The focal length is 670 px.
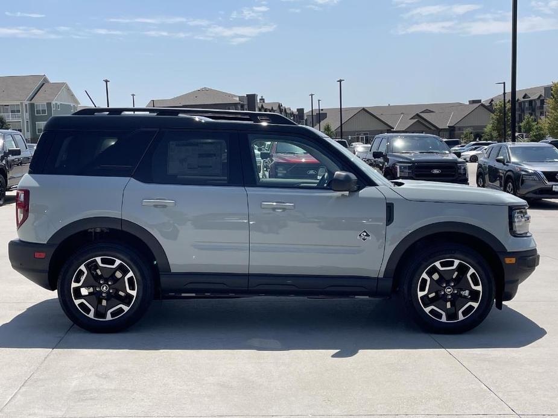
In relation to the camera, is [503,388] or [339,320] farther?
[339,320]

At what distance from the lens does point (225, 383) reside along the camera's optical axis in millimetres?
4707

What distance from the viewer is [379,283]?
5887 mm

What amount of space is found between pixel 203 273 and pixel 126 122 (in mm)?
1537

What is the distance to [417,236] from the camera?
5844mm

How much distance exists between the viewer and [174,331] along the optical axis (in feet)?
19.8

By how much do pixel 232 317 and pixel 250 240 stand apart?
1.12 m

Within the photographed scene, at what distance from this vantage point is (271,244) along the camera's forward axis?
19.1 ft

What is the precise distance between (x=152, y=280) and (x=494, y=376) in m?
2.97

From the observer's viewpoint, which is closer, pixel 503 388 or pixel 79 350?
pixel 503 388

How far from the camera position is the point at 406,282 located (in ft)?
19.3

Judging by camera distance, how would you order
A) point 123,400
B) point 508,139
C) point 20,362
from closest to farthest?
1. point 123,400
2. point 20,362
3. point 508,139

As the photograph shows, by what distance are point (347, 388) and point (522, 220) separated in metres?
2.54

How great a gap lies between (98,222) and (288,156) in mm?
1798

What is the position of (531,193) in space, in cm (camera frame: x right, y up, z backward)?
(619, 39, -1639)

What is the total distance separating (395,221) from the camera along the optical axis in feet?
19.2

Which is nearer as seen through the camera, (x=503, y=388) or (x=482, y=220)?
(x=503, y=388)

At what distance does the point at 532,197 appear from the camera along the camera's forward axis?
654 inches

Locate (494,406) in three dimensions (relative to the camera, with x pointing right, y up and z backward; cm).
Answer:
(138, -126, -427)

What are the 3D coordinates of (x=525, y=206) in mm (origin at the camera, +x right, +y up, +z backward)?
(2260, 19, -6133)

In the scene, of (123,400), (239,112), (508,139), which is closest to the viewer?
(123,400)

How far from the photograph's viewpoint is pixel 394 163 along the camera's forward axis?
58.2 ft

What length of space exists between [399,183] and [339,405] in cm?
280
